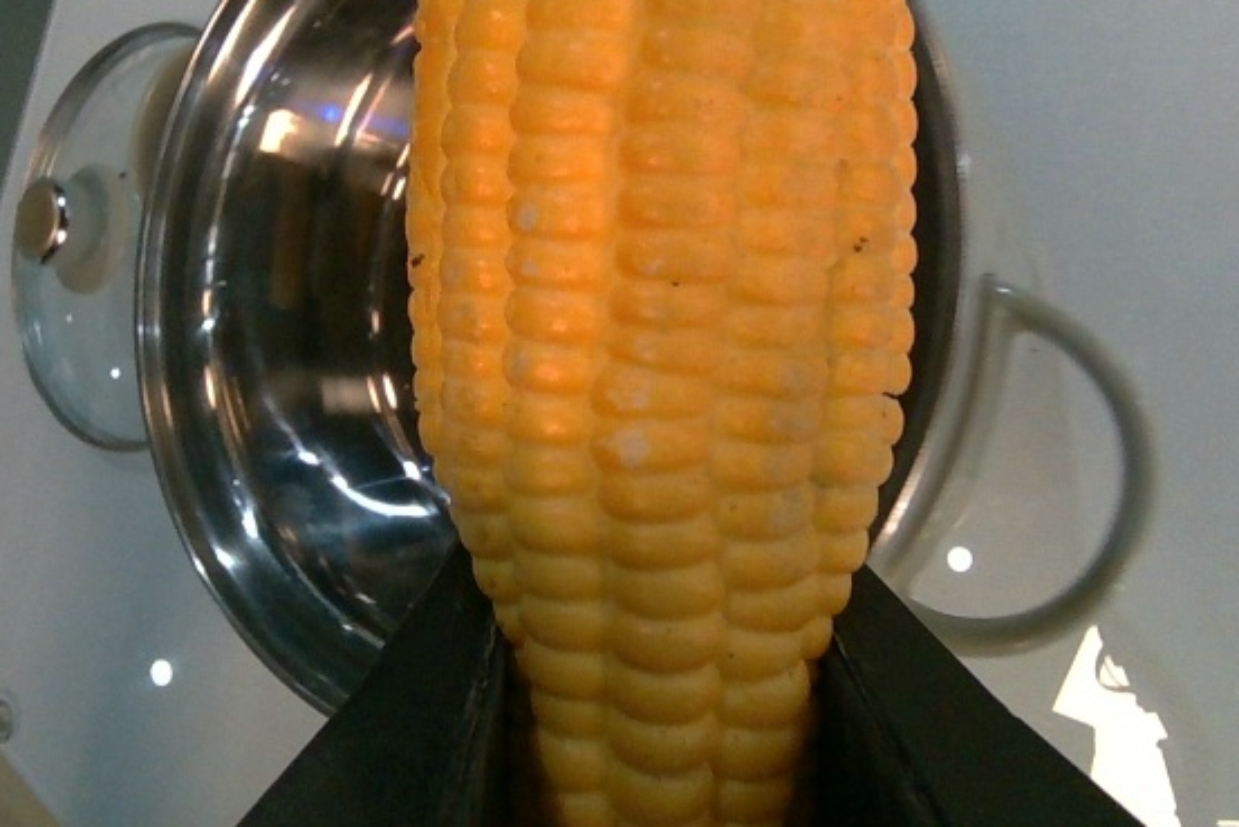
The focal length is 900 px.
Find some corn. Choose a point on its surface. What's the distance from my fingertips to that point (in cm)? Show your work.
Where the fingertips would meet: pixel (637, 502), depth ≈ 10.0 cm
Corn: pixel (666, 267), depth ≈ 6.7 cm
Forward = object depth − fingertip depth = 6.7 − 10.0 = -3.3 cm
Right of the fingertips ≈ 0.0 cm
Down from the fingertips ≈ -2.5 cm
Total distance = √(forward² + right² + down²) = √((-3.3)² + 0.0² + (-2.5)²) = 4.1 cm
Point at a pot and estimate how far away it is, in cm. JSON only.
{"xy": [211, 426], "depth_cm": 28.0}
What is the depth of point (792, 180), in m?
0.068
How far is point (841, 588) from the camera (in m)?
0.073
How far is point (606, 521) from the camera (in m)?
0.069
